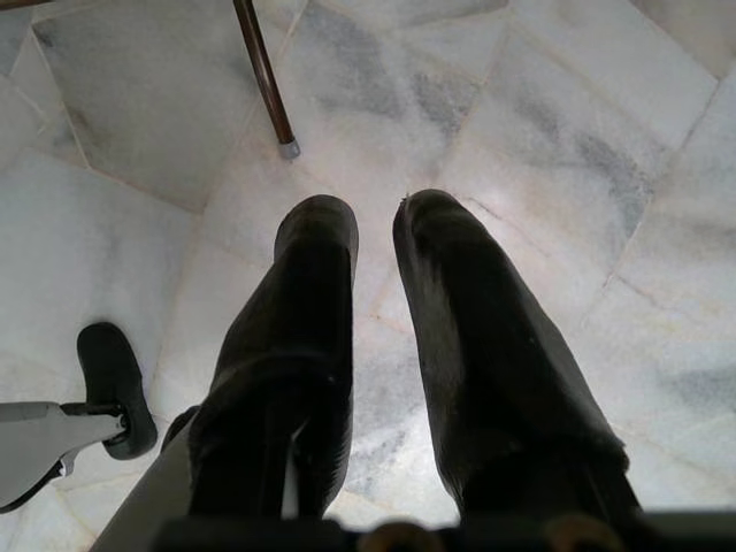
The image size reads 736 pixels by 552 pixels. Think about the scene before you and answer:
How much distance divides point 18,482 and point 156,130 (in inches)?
17.52

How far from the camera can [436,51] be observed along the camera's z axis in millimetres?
644

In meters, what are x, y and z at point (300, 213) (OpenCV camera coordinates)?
(-0.015, -0.013, 0.102)

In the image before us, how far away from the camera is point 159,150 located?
641 millimetres

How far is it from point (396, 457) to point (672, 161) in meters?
0.584

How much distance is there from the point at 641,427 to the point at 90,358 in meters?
0.800

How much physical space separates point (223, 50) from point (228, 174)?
0.170 meters

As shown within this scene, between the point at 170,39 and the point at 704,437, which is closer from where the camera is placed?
the point at 170,39

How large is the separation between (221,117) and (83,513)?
0.603 meters

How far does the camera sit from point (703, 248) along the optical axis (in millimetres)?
674

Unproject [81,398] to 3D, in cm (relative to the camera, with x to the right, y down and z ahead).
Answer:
(-41.0, 17.9, 65.8)

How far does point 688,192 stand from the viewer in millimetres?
668

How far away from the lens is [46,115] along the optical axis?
0.638m

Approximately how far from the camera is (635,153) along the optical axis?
662 millimetres

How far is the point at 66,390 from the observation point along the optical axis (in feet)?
2.158

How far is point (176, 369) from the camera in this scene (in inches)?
25.84

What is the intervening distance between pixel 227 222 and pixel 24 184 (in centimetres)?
28.7

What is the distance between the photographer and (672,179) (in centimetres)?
66.6

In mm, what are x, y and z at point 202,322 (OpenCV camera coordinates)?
(-234, 70, 653)
